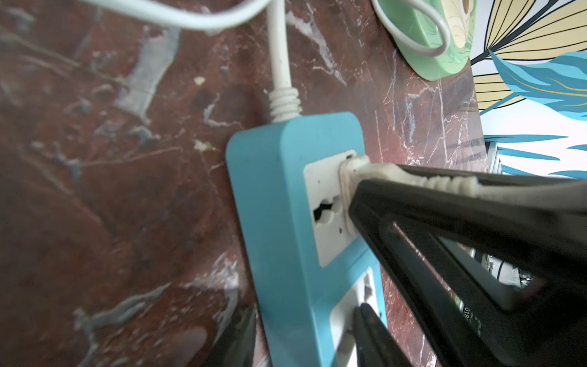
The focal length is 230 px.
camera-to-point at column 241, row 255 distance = 0.10 metres
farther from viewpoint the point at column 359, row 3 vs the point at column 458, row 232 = the point at column 359, row 3
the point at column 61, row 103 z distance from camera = 0.06 metres
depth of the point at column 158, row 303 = 0.08 metres
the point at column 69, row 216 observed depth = 0.07 metres
